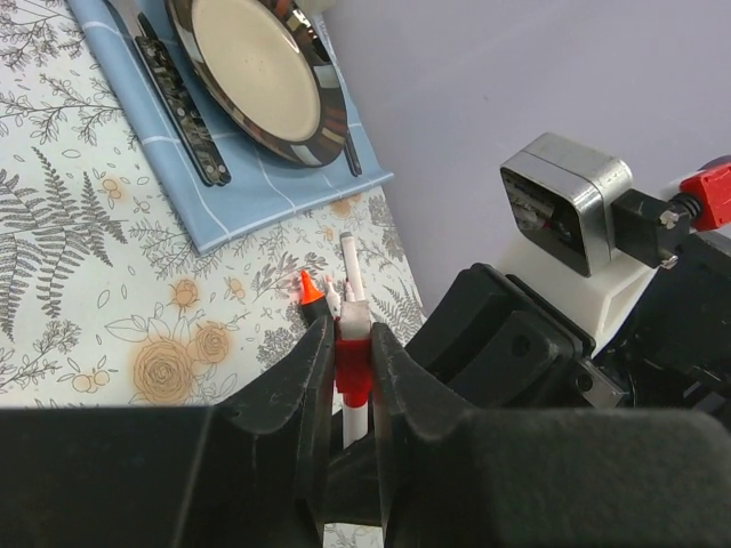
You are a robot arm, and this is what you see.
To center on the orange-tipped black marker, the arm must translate left.
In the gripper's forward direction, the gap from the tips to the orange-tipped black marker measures 15.1 cm.
